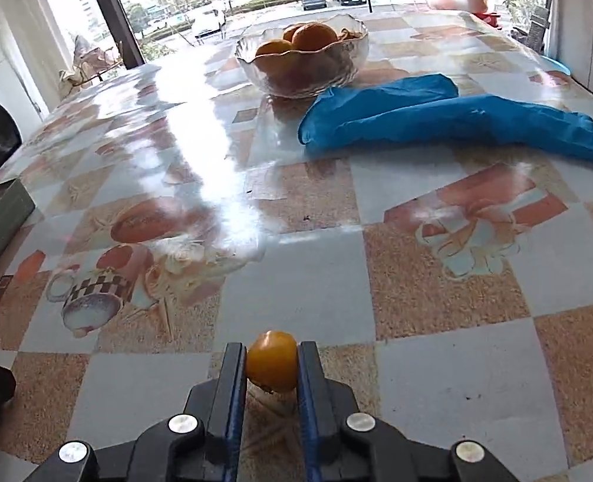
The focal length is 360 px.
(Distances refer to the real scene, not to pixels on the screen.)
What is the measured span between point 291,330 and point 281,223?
0.213 ft

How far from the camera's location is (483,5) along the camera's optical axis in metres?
1.119

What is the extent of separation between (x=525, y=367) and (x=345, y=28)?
330 mm

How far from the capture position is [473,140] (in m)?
0.213

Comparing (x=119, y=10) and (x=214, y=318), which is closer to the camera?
(x=214, y=318)

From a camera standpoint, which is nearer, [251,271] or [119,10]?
[251,271]

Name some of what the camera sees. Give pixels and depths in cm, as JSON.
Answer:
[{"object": "small orange fruit", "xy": [272, 361], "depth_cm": 10.7}, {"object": "blue glove", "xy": [448, 116], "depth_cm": 20.6}]

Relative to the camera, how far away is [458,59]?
12.82 inches

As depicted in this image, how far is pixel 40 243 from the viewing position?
235 mm

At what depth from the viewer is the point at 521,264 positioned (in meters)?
0.142

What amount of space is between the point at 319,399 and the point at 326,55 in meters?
0.259

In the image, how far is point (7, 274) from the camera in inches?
8.57

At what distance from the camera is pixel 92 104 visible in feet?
1.649

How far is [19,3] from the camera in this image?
104.7 centimetres

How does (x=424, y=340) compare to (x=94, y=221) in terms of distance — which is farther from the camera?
(x=94, y=221)

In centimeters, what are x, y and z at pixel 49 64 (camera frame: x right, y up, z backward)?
(-117.0, 89.0, -130.9)

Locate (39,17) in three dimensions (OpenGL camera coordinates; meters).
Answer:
(-1.171, 1.094, -1.144)

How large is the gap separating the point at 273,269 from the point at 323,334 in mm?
43
